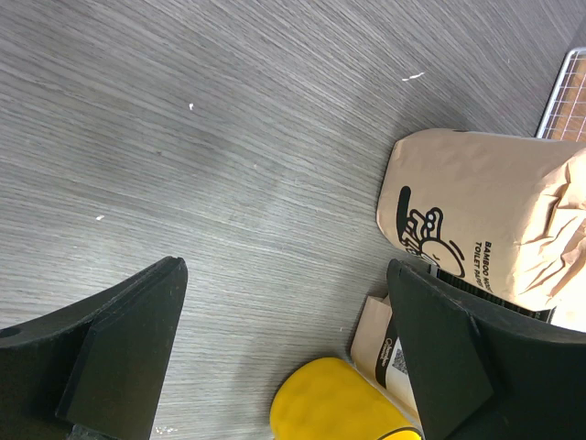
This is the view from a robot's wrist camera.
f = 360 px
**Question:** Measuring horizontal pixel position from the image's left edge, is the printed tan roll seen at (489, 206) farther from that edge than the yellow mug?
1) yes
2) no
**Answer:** 1

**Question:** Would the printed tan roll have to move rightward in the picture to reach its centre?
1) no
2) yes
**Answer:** 1

